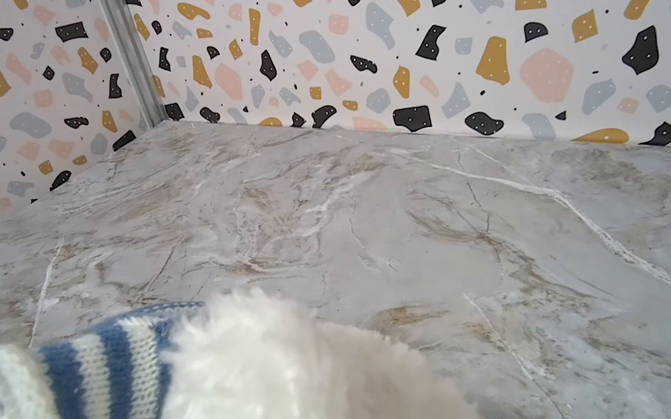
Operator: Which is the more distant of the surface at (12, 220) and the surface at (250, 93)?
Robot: The surface at (250, 93) is further.
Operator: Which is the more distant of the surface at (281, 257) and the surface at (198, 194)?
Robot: The surface at (198, 194) is further.
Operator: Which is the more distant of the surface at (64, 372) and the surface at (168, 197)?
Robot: The surface at (168, 197) is further.
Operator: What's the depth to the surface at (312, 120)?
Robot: Looks like 75.3 cm.
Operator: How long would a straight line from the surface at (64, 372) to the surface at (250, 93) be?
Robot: About 71.9 cm apart.
